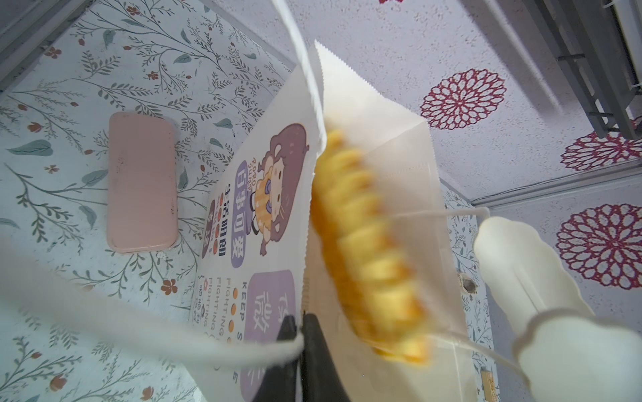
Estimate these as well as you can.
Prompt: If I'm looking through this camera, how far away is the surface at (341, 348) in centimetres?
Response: 19.0 centimeters

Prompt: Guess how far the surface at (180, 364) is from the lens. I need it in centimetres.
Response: 27.1 centimeters

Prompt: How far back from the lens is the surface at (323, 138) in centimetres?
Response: 10.9 centimeters

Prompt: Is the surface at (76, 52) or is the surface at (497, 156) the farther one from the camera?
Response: the surface at (497, 156)

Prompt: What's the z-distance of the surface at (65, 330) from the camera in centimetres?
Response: 23.0 centimeters

